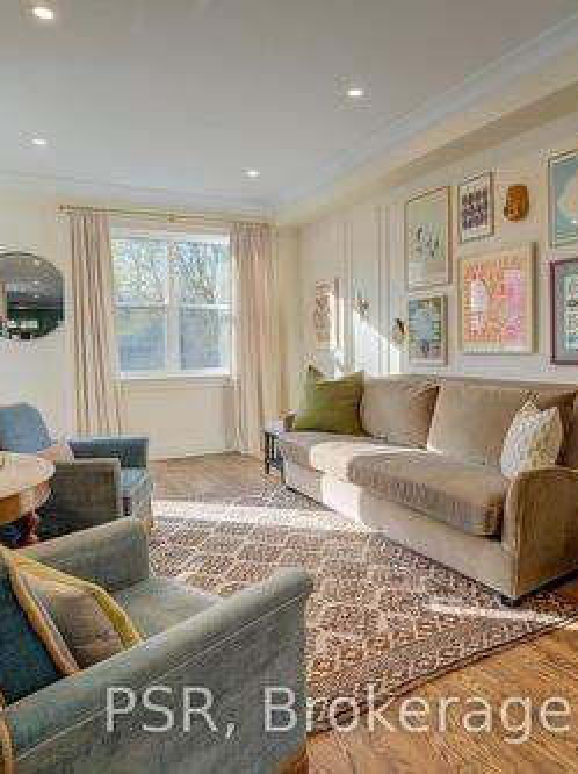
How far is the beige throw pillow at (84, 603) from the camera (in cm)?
107.1
